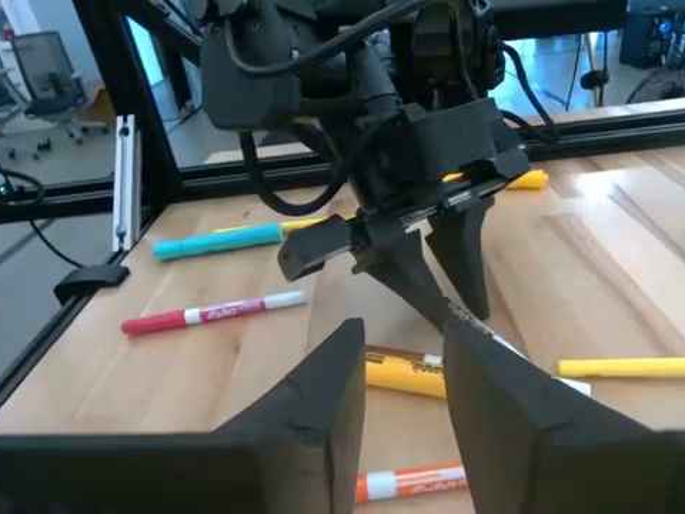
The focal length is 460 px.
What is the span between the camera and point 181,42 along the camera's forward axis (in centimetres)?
47.2

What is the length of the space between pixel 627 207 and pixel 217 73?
363 millimetres

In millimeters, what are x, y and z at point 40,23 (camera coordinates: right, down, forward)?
(-2574, -1996, 4065)

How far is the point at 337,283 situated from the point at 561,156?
1.067ft

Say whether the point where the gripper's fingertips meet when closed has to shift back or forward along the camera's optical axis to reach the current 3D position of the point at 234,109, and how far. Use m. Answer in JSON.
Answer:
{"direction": "forward", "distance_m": 0.128}

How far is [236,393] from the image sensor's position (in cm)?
28.1

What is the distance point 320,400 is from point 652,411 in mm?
233

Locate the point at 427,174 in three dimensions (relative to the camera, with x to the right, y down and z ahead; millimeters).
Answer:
(47, -45, 254)

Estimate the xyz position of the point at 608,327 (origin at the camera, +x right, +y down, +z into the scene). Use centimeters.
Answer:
(16.6, 4.4, 27.9)

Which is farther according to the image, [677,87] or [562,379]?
[677,87]

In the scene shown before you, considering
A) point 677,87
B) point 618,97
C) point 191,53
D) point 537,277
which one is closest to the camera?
point 537,277

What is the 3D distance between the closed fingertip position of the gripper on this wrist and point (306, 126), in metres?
0.18

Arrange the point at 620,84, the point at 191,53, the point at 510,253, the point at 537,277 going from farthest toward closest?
the point at 620,84, the point at 191,53, the point at 510,253, the point at 537,277

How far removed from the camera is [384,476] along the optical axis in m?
0.21

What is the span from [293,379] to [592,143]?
1.796 ft

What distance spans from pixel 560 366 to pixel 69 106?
14.995 ft

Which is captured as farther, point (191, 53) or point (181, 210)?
point (181, 210)

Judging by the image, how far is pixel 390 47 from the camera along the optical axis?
27.1 centimetres

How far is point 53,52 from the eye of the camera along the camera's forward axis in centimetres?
379.1

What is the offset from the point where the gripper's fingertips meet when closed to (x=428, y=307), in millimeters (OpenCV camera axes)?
(40, 13, 188)

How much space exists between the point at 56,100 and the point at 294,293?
4417 mm

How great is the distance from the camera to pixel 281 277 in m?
0.39

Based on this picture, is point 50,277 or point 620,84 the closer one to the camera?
point 50,277

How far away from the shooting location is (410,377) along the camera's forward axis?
25.2 centimetres

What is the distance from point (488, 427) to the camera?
78 millimetres

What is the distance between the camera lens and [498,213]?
0.43m

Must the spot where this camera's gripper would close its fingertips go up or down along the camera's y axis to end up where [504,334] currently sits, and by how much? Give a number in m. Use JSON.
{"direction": "down", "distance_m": 0.030}
